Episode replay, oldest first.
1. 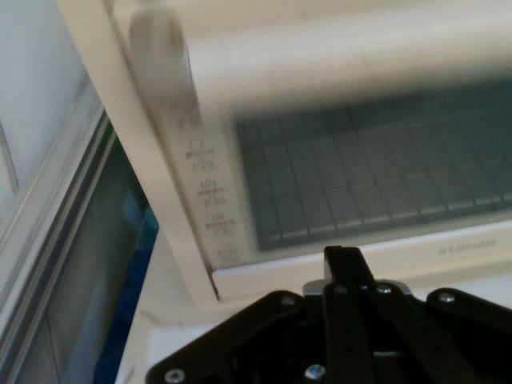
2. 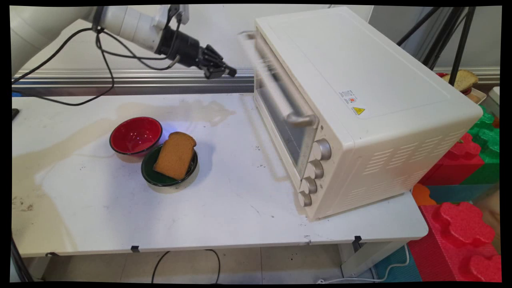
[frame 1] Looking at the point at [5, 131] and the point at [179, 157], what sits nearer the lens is the point at [179, 157].
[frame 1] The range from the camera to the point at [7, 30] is 52.9 cm.
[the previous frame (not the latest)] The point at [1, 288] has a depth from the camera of 45.0 cm.
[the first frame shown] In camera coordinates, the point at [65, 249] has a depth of 52.1 cm.
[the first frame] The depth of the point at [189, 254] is 33.7 cm.
